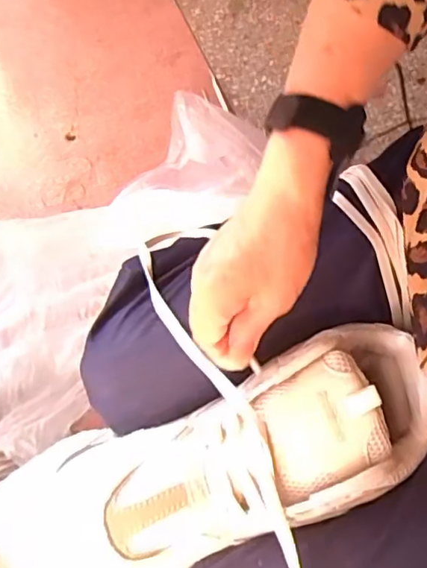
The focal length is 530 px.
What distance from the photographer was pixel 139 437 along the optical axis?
39.8 centimetres

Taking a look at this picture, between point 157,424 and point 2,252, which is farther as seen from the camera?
point 2,252

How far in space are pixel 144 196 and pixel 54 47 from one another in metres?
0.457

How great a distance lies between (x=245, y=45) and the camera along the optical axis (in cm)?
96.8

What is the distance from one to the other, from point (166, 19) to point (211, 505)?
3.102ft

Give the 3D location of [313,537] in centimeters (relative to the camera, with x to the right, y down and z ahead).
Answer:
(6.3, 14.4, 34.8)

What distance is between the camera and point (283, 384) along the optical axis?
0.341m

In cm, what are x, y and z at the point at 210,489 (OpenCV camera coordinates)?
(0.3, 11.3, 34.6)

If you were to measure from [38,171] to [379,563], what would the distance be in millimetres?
847

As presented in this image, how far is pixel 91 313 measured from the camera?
0.886 meters

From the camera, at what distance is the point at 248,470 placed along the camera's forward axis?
1.120ft

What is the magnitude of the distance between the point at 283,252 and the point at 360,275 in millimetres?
110

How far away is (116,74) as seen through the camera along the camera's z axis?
1.008 meters

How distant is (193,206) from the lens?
0.843 m

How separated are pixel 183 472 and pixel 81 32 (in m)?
0.975

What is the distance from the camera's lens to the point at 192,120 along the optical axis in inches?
32.70

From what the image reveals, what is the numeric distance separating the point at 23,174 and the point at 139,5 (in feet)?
1.366

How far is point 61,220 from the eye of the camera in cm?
93.3

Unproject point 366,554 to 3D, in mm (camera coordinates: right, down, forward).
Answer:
(93, 152, 340)
